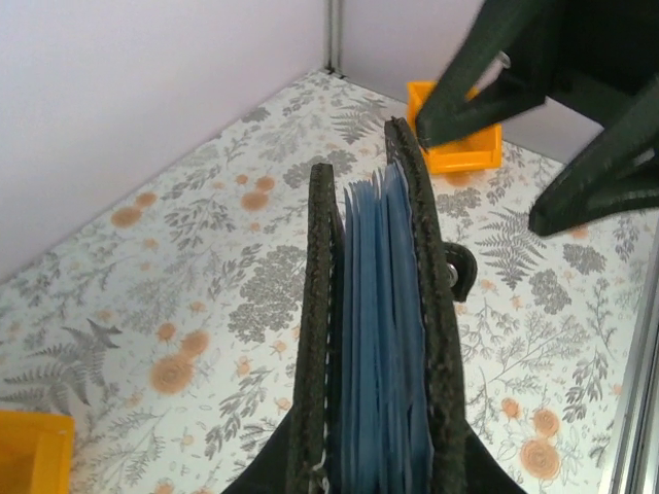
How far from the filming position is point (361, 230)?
0.231 ft

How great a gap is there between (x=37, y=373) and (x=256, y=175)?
1.262 ft

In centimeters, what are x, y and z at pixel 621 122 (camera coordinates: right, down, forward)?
(7.8, -3.3, 11.2)

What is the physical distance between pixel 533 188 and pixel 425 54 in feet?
1.141

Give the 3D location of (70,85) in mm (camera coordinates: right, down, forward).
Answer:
(-303, -189, 546)

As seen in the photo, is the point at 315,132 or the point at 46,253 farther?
the point at 315,132

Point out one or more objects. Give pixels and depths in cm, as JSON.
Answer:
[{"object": "card holder", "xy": [382, 340], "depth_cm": 6.1}]

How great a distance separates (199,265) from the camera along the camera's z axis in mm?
603

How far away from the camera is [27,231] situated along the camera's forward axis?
1.926 ft

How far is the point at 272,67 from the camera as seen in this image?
2.740 ft

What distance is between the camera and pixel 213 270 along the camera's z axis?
1.961 feet

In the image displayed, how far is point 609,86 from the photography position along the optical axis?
160mm

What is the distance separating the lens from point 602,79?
16.2cm

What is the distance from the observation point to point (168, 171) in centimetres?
72.5

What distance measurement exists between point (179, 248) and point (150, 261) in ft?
0.130

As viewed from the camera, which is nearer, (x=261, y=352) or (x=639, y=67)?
(x=639, y=67)

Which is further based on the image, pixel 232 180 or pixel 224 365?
pixel 232 180

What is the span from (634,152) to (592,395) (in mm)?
469
